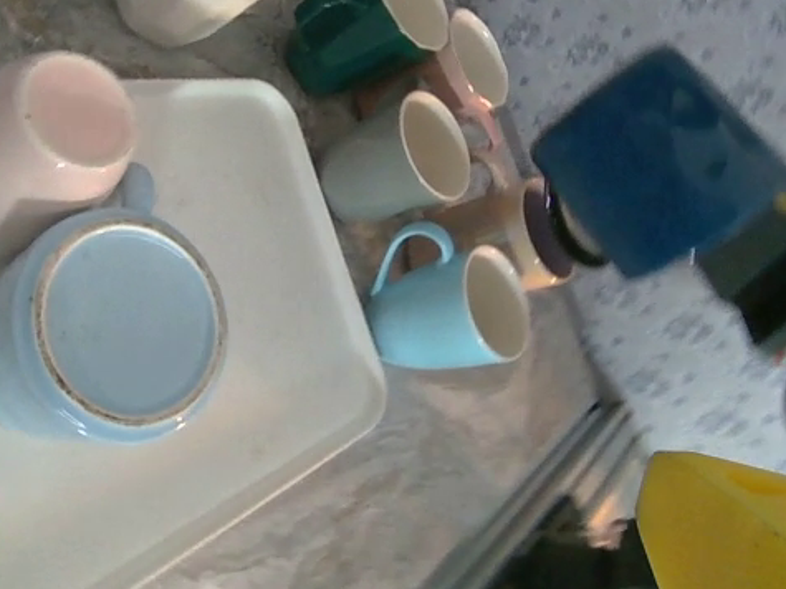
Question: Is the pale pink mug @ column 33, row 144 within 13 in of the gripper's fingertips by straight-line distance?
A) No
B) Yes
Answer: B

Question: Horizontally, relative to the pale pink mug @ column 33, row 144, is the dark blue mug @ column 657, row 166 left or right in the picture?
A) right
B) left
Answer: A

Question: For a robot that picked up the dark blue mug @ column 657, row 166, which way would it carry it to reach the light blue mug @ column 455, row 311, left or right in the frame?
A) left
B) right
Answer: A

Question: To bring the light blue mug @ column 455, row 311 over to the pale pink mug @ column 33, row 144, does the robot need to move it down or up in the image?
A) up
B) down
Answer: A

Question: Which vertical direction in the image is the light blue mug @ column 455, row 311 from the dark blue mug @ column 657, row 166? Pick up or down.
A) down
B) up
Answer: A

